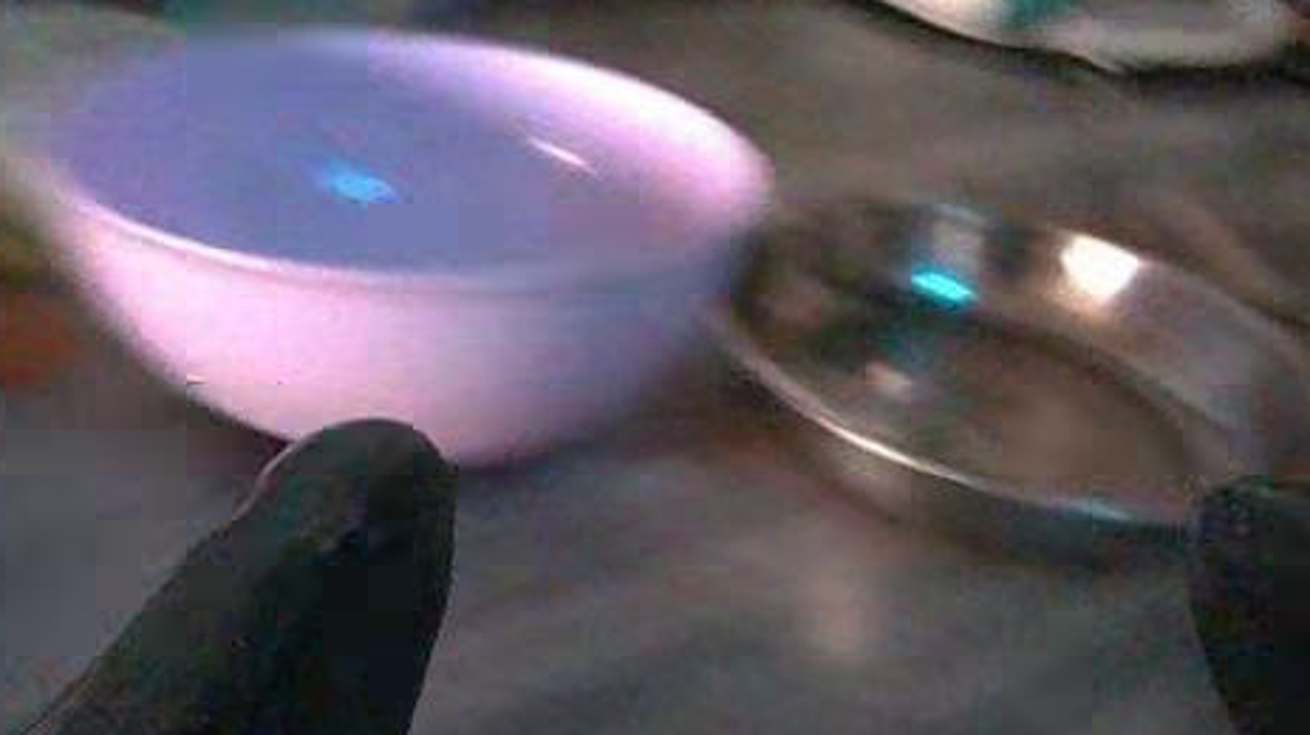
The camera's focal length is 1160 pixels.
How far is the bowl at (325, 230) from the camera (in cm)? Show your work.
Physical span ≈ 12.6 cm
Edge pixels: (34, 189), (723, 287)
Span in pixels = √((723 - 34)² + (287 - 189)²) = 696 px
Distance = focal length · physical span / span in pixels = 1160 · 12.6 / 696 = 21.0 cm
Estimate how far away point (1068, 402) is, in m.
0.29
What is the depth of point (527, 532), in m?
0.23
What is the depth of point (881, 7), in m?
0.70
